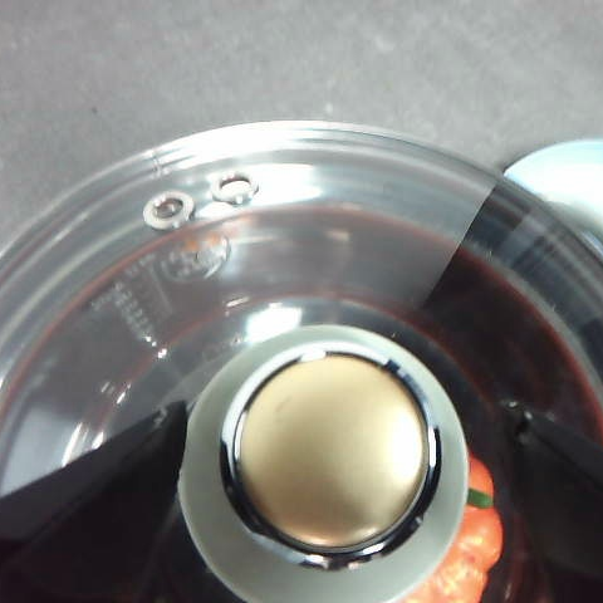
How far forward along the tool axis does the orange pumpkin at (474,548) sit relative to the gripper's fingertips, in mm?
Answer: About 45 mm.
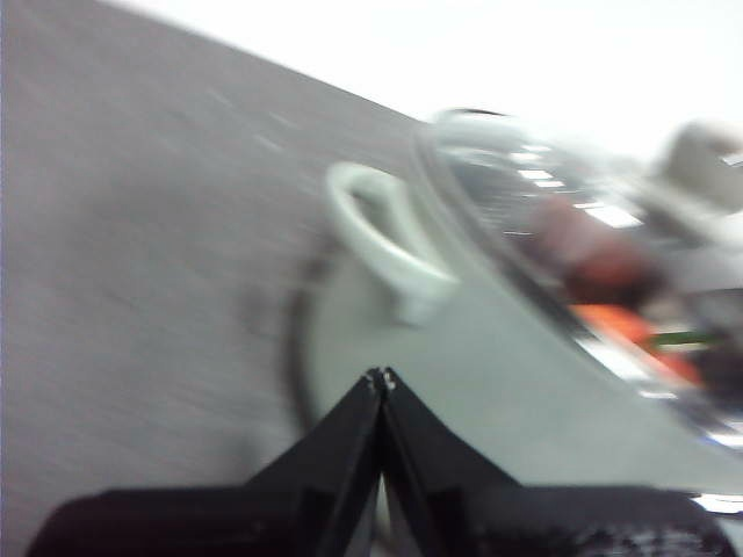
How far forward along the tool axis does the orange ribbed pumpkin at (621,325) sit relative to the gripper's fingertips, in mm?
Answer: About 121 mm.
